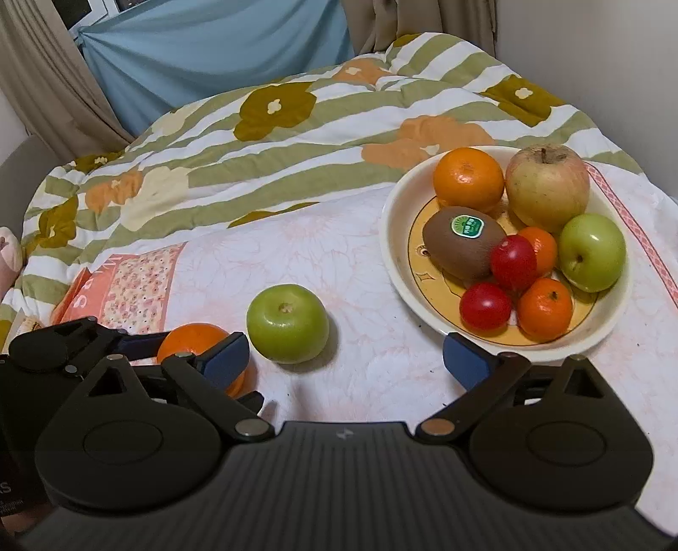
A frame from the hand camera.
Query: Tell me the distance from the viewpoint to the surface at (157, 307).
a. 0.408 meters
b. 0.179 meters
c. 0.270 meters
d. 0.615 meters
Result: c. 0.270 meters
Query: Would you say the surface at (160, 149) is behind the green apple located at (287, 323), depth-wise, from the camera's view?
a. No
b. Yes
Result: b. Yes
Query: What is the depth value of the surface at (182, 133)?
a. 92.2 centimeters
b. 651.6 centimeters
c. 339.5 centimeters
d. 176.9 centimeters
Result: a. 92.2 centimeters
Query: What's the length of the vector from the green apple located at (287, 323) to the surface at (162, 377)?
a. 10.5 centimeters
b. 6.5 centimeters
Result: a. 10.5 centimeters
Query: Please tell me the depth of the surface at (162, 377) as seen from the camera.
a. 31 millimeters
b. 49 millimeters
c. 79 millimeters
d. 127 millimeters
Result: c. 79 millimeters
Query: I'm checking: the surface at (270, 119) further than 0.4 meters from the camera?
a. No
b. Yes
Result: b. Yes
